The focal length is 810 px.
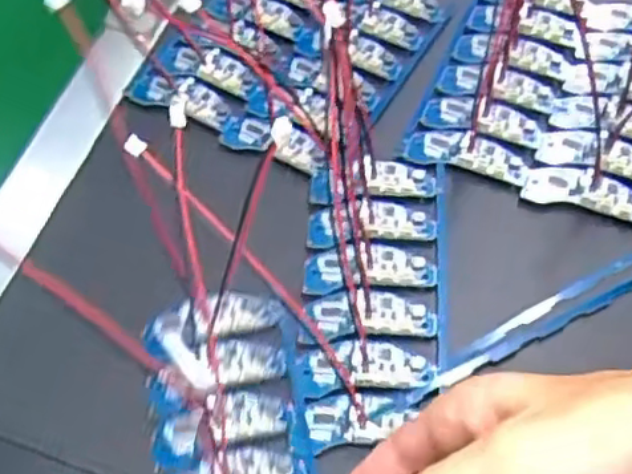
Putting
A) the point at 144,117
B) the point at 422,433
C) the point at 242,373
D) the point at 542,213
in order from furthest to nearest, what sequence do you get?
the point at 144,117, the point at 542,213, the point at 242,373, the point at 422,433

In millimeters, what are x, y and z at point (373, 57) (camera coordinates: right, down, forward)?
(34, -105, 473)

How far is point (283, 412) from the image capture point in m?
0.372

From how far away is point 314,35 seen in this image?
0.489 meters

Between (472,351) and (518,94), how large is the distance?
0.511ft

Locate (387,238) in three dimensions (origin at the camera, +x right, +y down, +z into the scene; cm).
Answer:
(3.6, 0.1, 41.4)

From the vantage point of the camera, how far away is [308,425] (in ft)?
1.212

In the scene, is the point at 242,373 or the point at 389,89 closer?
the point at 242,373

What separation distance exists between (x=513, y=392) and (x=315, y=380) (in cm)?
11.0

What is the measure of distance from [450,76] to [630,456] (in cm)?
25.9

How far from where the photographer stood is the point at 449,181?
1.440ft

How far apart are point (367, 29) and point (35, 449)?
11.67 inches

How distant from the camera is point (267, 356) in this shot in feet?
1.264

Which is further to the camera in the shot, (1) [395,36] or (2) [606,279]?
(1) [395,36]

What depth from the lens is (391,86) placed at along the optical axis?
464 millimetres

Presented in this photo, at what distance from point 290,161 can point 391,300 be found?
0.326 feet

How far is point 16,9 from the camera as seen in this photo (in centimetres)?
114.9

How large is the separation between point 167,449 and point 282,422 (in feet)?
0.172

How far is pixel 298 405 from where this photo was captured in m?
0.375

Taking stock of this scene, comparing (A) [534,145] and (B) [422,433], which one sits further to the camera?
(A) [534,145]

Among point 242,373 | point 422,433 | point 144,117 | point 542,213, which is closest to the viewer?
point 422,433

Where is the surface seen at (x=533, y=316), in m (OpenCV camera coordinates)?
(0.105, 0.038, 0.395)

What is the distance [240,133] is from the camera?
0.456 m
